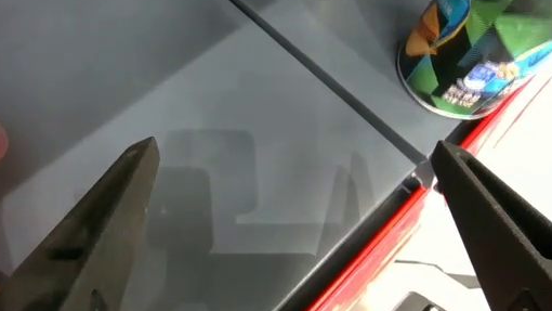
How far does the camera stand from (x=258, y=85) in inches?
8.25

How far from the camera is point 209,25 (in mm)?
225

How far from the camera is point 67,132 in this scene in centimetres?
19.0

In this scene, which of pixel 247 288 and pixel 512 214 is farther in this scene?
pixel 247 288

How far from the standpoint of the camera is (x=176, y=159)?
18.8cm

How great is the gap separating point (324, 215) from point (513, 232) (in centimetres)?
9.8

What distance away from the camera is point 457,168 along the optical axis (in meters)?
0.116

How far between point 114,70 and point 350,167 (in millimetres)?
145

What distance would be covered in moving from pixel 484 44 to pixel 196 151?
0.473 ft

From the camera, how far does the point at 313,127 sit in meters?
0.201

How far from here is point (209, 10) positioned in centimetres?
23.0

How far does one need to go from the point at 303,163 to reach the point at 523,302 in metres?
0.119

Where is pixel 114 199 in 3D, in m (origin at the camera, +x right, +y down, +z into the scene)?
(-0.044, 0.012, 0.096)

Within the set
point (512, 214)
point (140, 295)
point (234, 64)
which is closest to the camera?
point (512, 214)

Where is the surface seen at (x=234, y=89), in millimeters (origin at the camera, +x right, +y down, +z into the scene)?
(-24, -38, 208)

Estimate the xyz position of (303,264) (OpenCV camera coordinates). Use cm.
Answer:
(1.3, 5.2, 16.9)

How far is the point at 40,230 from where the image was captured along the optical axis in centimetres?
16.9

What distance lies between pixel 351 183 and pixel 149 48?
142mm

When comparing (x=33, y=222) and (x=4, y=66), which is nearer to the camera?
(x=33, y=222)

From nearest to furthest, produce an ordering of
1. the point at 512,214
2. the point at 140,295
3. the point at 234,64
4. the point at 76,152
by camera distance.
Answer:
the point at 512,214, the point at 140,295, the point at 76,152, the point at 234,64

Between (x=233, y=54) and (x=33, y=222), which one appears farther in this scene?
(x=233, y=54)

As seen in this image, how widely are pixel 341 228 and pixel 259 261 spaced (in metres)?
0.044

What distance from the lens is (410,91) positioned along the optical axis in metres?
0.208
